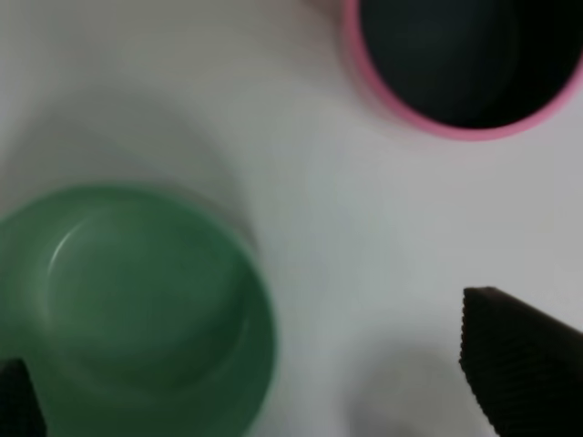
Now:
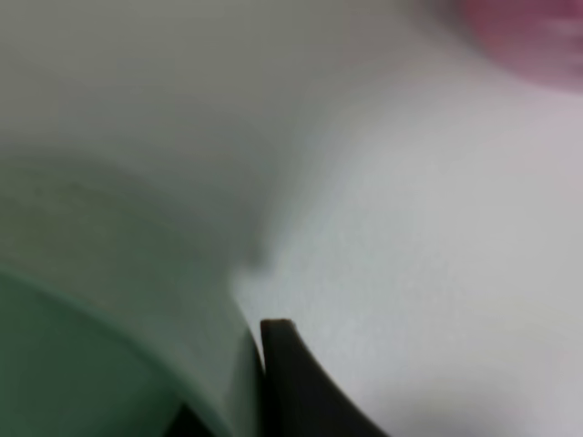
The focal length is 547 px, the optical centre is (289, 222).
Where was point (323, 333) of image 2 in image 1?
[331, 313]
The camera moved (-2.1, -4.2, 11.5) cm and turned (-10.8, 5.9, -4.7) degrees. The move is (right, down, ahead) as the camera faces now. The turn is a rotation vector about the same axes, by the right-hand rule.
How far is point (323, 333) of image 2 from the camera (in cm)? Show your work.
In image 1: (331, 313)
Lens distortion: small
Without the rotation = (331, 313) rotated by (10.8, -5.9, 4.7) degrees = (271, 210)
Disparity in y = 210 − 333 = -123 px
Pixels from centre = 210 − 222 = -12 px
Depth = (focal length × move down − pixels from centre × move ahead) / disparity = (547 × (-4.2) − (-12) × 11.5) / (-123) = (-2297.4 − (-138)) / (-123) = -2159.4 / (-123) = 17.6 cm
